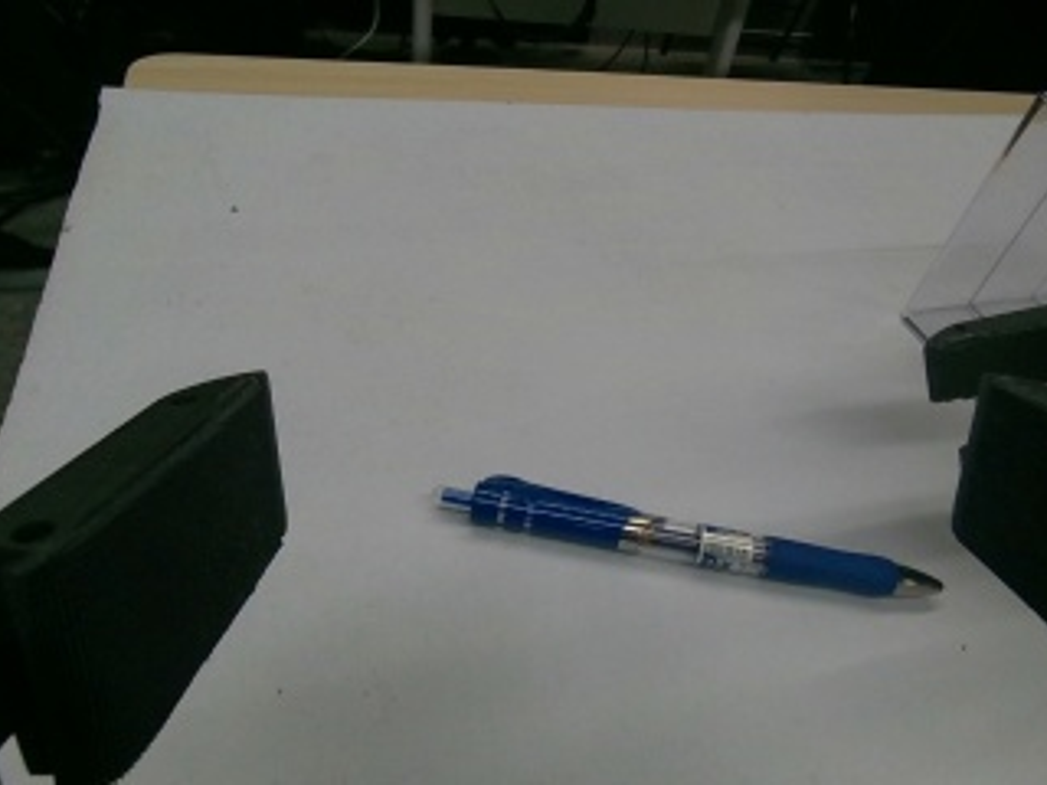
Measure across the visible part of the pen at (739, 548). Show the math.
Real span ~ 15.3 cm
Endpoints: (439, 490), (940, 587)
Span in the image = sqrt((940 - 439)**2 + (587 - 490)**2) = 510 px
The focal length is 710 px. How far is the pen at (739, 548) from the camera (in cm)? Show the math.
Depth = focal length * real span / span in the image = 710 * 15.3 / 510 = 21.3 cm
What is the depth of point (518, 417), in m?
0.241
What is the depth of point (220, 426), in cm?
7.8
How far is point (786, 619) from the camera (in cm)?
20.3
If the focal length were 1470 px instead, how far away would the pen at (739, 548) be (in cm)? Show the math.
Depth = focal length * real span / span in the image = 1470 * 15.3 / 510 = 44.1 cm
